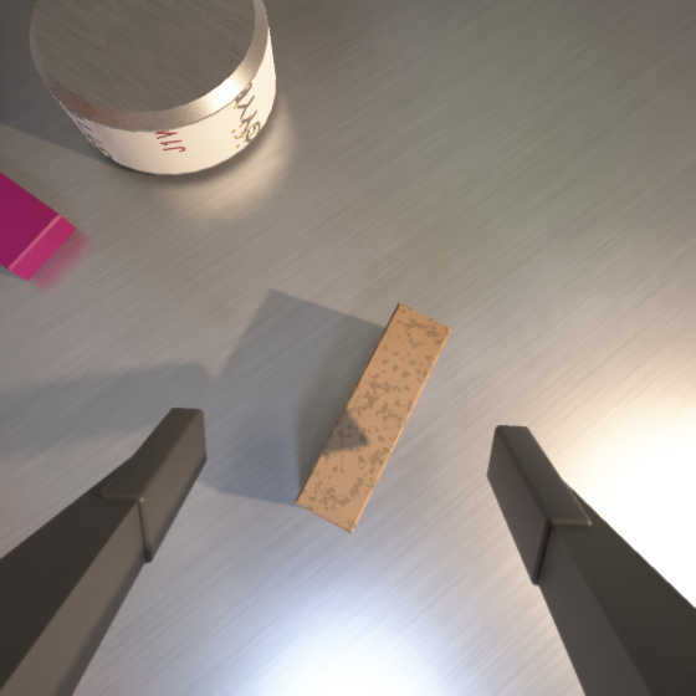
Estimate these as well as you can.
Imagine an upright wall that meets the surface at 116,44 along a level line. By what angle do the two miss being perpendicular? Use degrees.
0°
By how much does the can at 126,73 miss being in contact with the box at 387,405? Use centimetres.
9.4 cm
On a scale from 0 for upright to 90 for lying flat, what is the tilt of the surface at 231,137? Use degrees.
0°
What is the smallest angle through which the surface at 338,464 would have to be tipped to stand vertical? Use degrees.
90°
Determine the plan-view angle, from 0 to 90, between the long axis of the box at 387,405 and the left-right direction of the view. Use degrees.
62°
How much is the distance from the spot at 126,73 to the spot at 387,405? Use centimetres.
14.4 cm
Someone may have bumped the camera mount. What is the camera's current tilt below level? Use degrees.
78°
